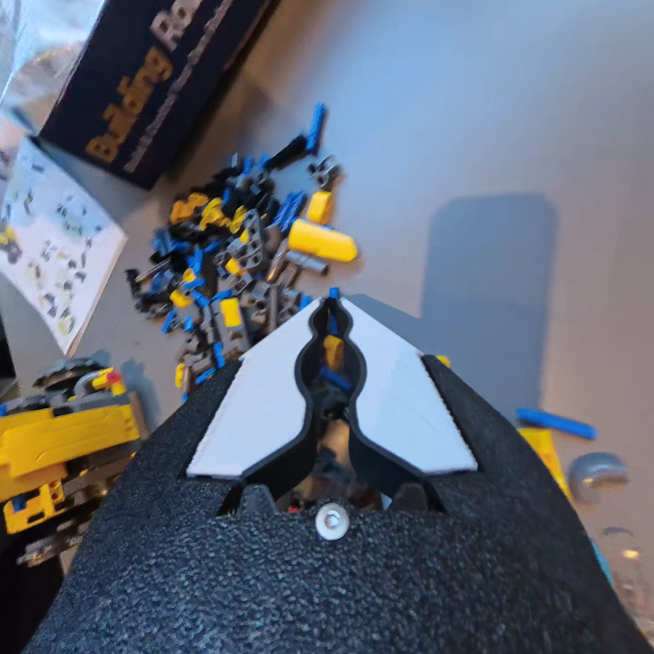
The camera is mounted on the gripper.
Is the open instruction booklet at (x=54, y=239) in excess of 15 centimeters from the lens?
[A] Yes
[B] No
A
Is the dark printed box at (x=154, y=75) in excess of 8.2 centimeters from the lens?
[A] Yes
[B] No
A
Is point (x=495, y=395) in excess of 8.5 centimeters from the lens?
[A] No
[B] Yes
B
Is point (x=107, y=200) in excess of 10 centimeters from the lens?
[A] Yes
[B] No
A
